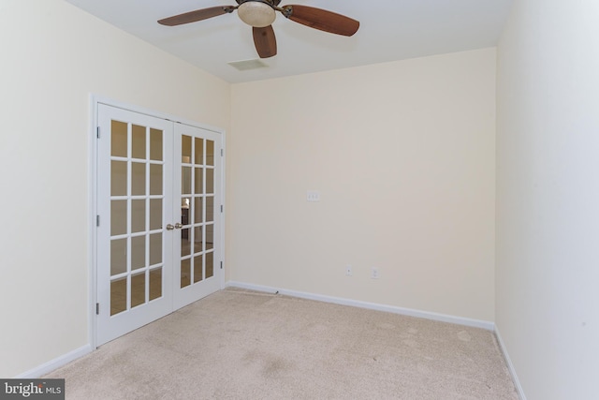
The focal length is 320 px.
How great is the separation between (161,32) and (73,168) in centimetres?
144

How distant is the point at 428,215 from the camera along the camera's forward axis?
3383 mm

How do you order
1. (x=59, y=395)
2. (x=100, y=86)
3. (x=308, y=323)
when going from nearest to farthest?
1. (x=59, y=395)
2. (x=100, y=86)
3. (x=308, y=323)

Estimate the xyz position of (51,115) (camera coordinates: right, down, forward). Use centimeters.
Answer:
(-185, -63, 238)

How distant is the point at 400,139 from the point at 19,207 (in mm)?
3363

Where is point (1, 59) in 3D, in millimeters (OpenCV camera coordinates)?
(-1952, -919, 2094)

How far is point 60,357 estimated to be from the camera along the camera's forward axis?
2.43 meters

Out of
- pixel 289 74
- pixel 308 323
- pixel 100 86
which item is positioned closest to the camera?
pixel 100 86

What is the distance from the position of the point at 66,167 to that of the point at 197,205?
5.01 ft

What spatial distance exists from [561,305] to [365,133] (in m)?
2.55

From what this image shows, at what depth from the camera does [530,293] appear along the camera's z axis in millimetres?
1928

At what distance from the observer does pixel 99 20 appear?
2.70m

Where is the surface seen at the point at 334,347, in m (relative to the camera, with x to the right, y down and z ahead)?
(0.30, 1.27, 2.76)

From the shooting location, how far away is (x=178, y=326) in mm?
3131

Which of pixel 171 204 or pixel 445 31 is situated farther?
pixel 171 204

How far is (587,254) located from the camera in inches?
48.2

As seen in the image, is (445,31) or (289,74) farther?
(289,74)

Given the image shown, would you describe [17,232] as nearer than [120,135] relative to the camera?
Yes

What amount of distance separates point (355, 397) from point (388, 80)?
3.05 meters

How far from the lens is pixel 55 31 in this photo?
7.86 feet

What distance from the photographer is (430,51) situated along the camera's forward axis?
10.6 feet

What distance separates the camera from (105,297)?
2770 millimetres

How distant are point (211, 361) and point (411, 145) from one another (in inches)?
111
